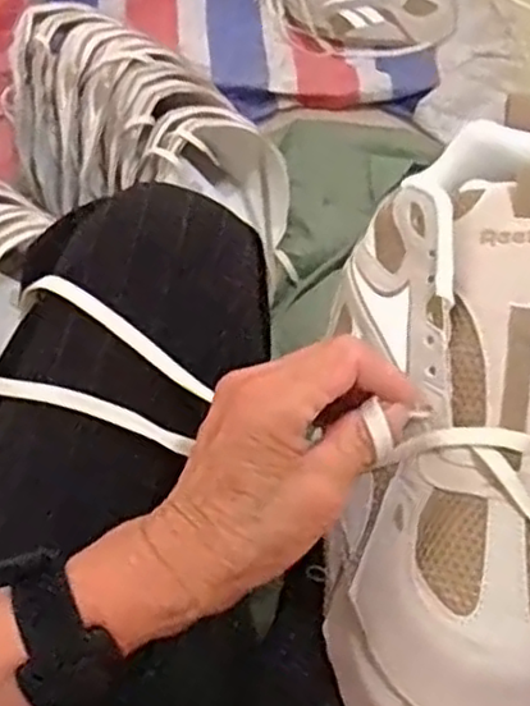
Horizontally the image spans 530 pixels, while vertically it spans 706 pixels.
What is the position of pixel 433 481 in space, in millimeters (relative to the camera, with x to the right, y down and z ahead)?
(72, 55, 352)

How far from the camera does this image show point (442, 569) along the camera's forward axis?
33.2 centimetres

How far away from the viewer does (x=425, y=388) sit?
356 millimetres

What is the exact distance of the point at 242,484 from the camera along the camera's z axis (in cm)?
30.3

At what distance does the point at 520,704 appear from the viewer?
32.2cm

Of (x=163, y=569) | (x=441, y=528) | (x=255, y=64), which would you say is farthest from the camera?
(x=255, y=64)

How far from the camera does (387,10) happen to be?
109.7cm

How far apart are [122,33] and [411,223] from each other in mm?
647

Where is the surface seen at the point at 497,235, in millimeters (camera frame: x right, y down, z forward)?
(101, -51, 359)

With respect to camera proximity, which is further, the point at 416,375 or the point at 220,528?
the point at 416,375

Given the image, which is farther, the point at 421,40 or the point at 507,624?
the point at 421,40

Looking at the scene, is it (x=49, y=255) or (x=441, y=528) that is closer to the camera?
(x=441, y=528)

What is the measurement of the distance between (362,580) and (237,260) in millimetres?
192

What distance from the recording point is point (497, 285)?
353mm

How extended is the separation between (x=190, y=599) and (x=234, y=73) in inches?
35.23

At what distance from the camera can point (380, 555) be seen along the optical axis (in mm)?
357

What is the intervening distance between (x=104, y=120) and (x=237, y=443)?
654 mm

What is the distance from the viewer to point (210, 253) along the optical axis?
0.45 metres

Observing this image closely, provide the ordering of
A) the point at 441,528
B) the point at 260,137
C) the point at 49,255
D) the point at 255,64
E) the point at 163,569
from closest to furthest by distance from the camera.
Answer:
1. the point at 163,569
2. the point at 441,528
3. the point at 49,255
4. the point at 260,137
5. the point at 255,64

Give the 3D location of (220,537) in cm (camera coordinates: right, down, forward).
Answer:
(-1.6, 6.8, 30.3)

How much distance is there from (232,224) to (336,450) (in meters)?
0.18

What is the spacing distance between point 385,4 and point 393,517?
3.025 ft

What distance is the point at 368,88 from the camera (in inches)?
41.16
